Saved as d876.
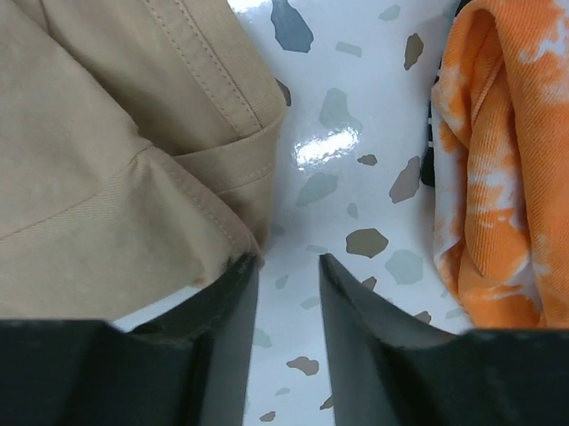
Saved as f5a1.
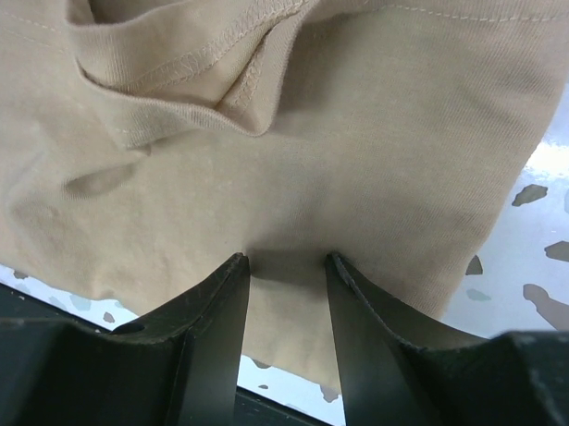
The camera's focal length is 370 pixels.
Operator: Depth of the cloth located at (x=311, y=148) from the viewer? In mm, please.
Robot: ~121 millimetres.
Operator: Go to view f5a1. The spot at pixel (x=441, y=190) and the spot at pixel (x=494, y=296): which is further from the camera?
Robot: The spot at pixel (x=494, y=296).
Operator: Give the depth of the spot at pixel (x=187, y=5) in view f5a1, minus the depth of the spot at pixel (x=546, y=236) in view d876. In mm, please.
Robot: -27 millimetres.
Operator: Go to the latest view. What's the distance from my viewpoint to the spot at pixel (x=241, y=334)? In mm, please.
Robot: ~125 millimetres.
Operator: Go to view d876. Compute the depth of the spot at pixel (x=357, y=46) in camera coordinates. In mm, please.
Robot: ~139 millimetres.
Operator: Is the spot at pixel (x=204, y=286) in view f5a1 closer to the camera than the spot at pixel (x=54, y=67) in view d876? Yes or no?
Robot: Yes.
